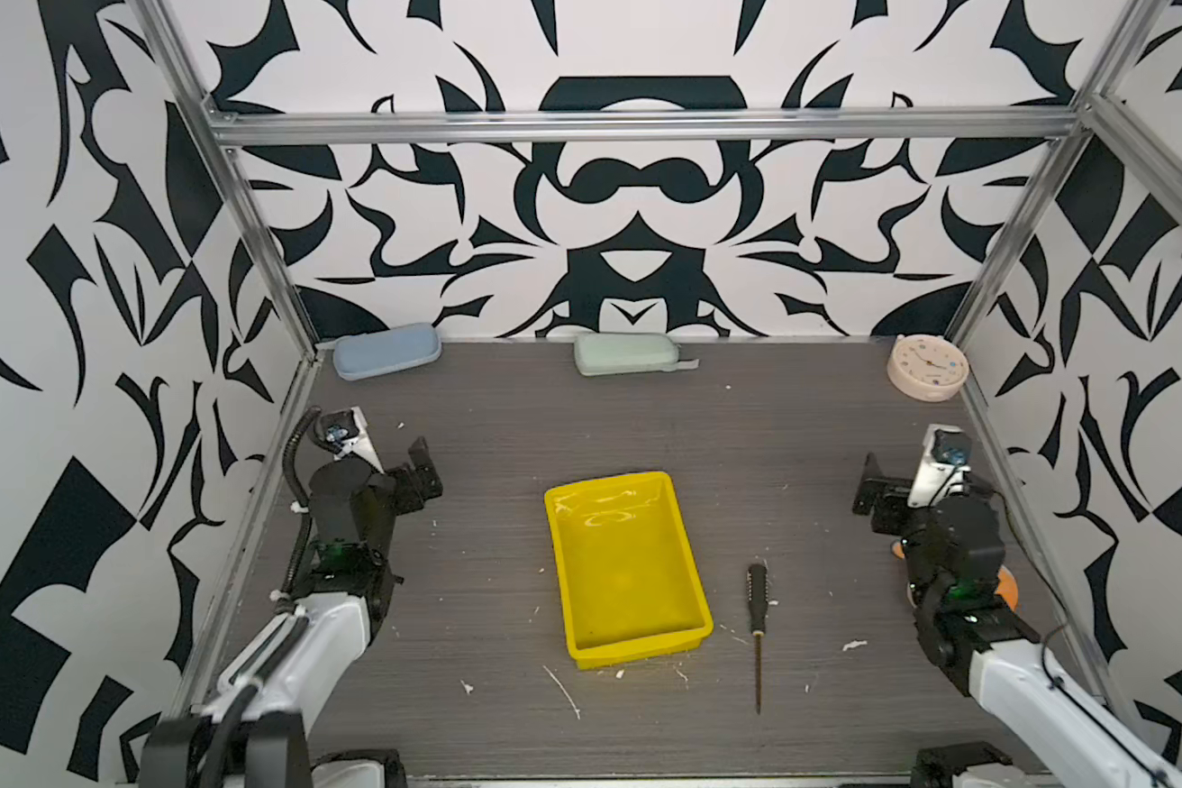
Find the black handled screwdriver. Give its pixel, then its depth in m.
(756, 581), 0.923 m
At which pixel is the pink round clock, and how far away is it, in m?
(926, 367), 1.165 m
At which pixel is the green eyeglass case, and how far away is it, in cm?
(595, 355), 117.1 cm
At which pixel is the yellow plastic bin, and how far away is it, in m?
(629, 586), 0.930 m
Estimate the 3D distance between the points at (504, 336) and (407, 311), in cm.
18.0
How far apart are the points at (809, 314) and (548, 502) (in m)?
0.625
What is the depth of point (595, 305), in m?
1.226
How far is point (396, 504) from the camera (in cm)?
78.1
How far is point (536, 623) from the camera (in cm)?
90.9
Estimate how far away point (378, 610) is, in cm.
64.8
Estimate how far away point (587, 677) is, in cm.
86.3
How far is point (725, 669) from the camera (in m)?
0.874
